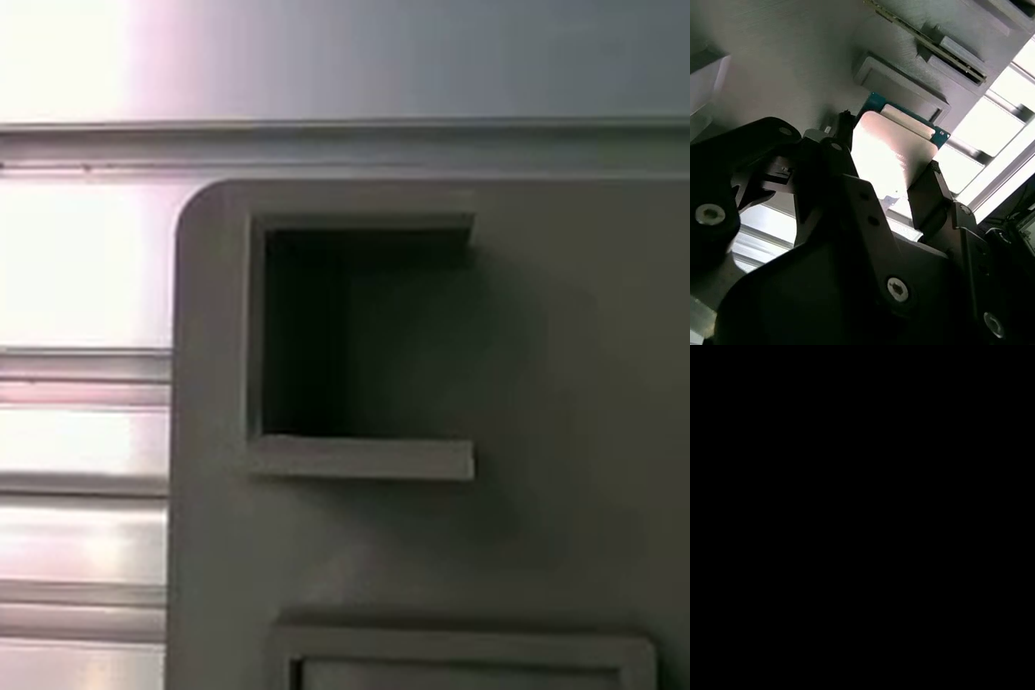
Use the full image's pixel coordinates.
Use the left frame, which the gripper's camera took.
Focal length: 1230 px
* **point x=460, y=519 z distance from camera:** 19.9 centimetres
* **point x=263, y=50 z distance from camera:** 20.5 centimetres
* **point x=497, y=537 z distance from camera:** 20.0 centimetres
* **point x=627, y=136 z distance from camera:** 20.4 centimetres
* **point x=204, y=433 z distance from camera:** 19.3 centimetres
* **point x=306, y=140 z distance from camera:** 20.7 centimetres
